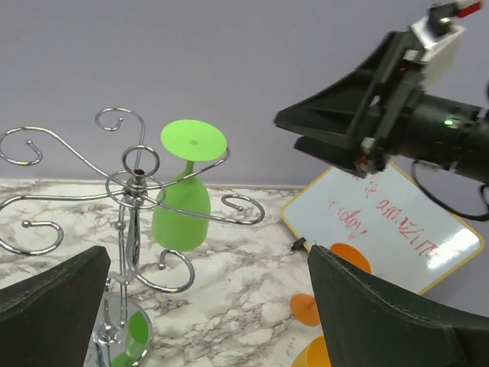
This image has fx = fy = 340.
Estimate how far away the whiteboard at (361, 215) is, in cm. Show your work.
Actual size: about 34.3 cm
Edges: (317, 179), (440, 280)
Apparent size = sqrt((440 - 317)^2 + (280 - 179)^2) = 159 px
Distance = focal length * actual size / apparent size = 340 * 34.3 / 159 = 73.3 cm
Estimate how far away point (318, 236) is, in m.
0.802
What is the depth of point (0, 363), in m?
0.077
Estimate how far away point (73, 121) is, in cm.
66.4
